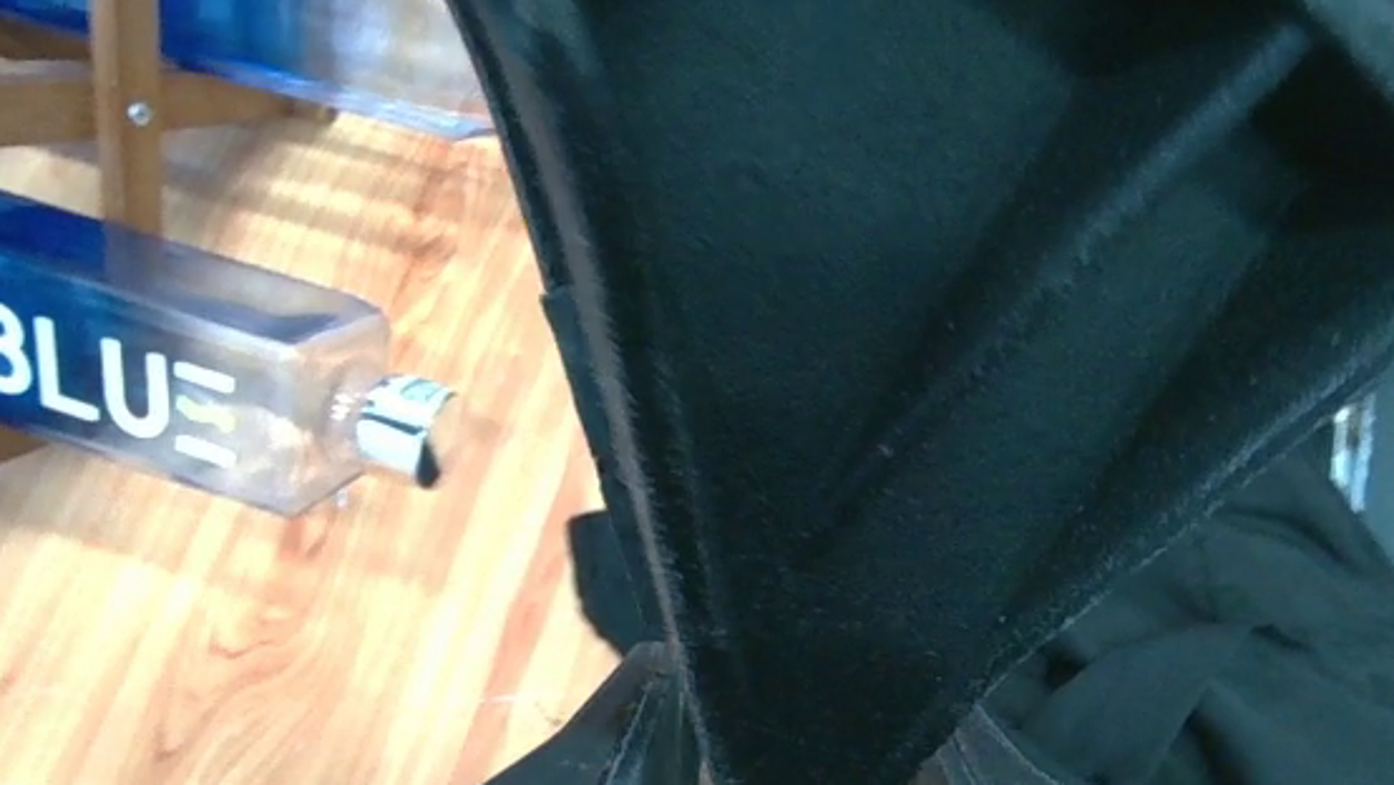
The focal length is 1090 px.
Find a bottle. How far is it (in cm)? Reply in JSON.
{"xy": [104, 338], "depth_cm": 32.8}
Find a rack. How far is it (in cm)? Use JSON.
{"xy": [23, 86], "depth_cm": 34.0}
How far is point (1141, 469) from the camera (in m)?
0.083
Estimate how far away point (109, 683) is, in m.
0.394
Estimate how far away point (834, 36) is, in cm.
6.3
